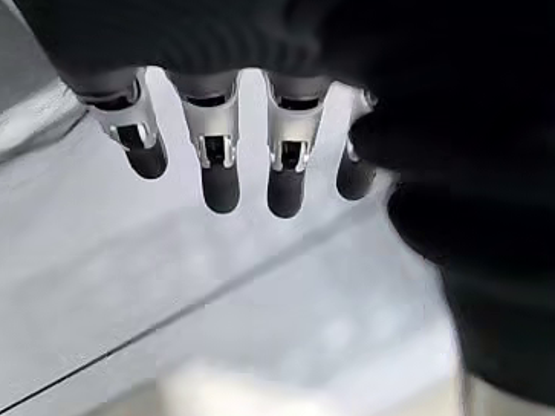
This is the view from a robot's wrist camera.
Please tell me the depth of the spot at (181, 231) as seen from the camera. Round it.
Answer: I'd say 71 centimeters.
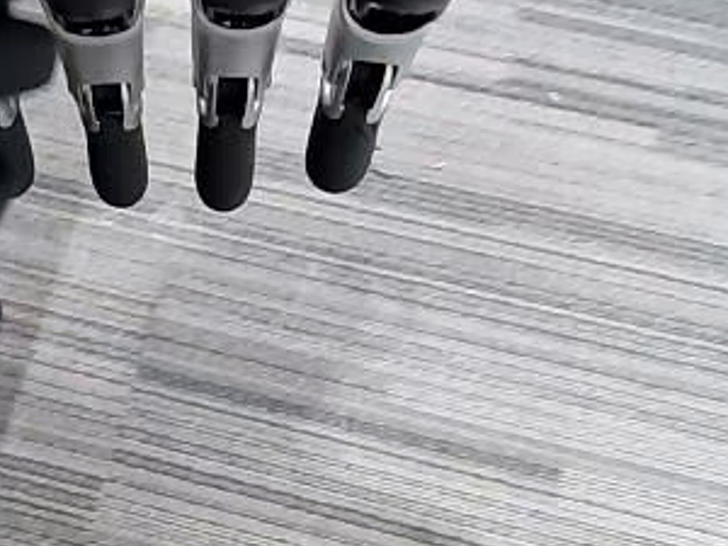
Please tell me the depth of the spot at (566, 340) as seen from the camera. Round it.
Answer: I'd say 63 centimeters.
